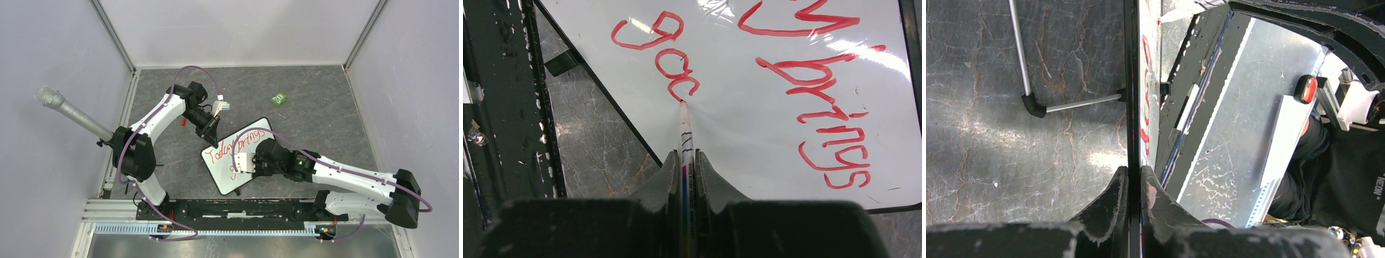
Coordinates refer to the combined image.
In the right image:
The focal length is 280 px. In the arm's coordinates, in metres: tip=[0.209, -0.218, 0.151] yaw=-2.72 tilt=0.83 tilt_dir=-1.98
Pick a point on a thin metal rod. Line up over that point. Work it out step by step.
Thin metal rod: at (1080, 103)
Going straight down, the gripper lands at: (1036, 115)
Error right in the image ≈ 0.045 m
Error up in the image ≈ 0.004 m
Image right, in the arm's axes = (cos(yaw), sin(yaw)) = (cos(-2.72), sin(-2.72)) = (-0.912, -0.409)
Image up, in the arm's axes = (-sin(yaw), cos(yaw)) = (0.409, -0.912)
Move = error right * image right + error up * image up = 0.045 * (-0.912, -0.409) + 0.004 * (0.409, -0.912) = (-0.039, -0.022) m
Target = tip + move = (0.209, -0.218) + (-0.039, -0.022) = (0.170, -0.240) m
Distance to move = sqrt((-0.039)^2 + (-0.022)^2) = 0.045 m
Lined up before the move (within 0.02 m)? 0.045 >= 0.02, so no
